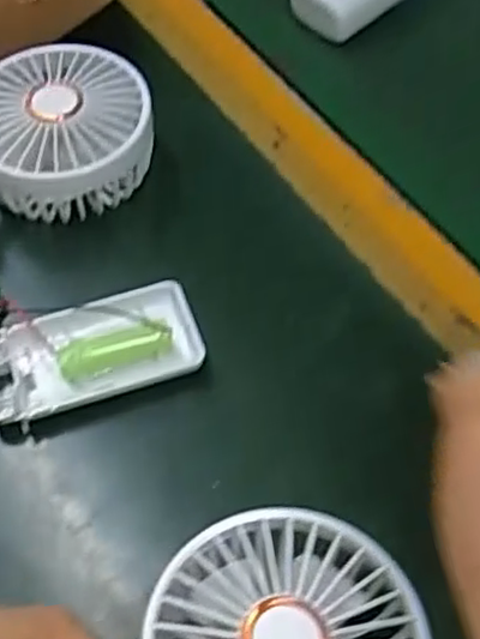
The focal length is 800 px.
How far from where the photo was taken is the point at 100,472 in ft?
1.14

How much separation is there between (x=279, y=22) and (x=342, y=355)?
0.25 meters

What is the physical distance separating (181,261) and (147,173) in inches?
2.37

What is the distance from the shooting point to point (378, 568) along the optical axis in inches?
10.05

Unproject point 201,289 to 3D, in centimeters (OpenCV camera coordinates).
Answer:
(-1.8, -1.3, 36.6)

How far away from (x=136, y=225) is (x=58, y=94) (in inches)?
2.78

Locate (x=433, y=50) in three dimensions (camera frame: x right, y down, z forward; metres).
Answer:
(0.117, -0.162, 0.498)

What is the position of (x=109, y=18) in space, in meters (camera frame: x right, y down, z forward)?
(-0.071, -0.164, 0.442)

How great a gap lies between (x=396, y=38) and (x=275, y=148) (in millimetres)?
129

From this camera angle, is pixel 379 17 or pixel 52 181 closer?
pixel 52 181

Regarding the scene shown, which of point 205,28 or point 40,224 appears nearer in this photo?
point 40,224

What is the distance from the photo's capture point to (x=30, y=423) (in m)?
0.33

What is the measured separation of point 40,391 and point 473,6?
35.8cm

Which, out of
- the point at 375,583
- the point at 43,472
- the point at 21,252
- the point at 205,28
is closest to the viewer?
the point at 375,583

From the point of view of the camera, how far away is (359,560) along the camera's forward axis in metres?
0.26

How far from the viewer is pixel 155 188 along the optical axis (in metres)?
0.40

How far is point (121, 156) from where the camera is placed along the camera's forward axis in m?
0.37

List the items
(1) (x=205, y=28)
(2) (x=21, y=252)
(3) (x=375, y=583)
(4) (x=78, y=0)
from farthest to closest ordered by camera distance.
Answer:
1. (1) (x=205, y=28)
2. (4) (x=78, y=0)
3. (2) (x=21, y=252)
4. (3) (x=375, y=583)

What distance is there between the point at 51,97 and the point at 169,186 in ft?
0.23

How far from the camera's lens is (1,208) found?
1.289 ft

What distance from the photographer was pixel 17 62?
0.40 meters

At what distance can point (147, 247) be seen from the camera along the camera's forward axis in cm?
37.6

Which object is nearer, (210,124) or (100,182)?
(100,182)
